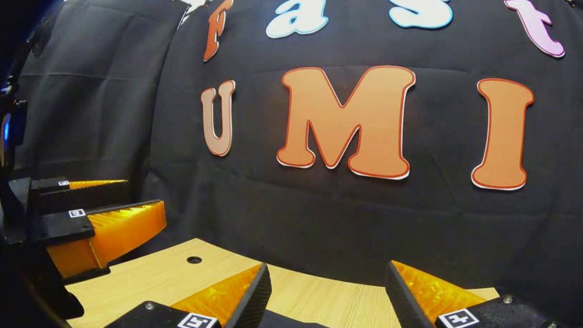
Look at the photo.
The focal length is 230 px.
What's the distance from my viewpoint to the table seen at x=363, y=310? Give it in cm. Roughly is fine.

45 cm

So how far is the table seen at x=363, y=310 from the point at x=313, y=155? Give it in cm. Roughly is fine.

50 cm

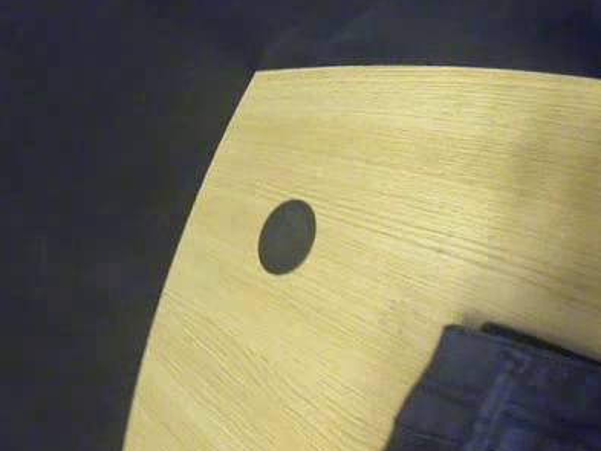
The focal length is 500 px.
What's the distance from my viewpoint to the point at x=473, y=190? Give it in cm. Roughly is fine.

26 cm

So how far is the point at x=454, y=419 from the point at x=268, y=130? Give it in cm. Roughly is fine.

30 cm

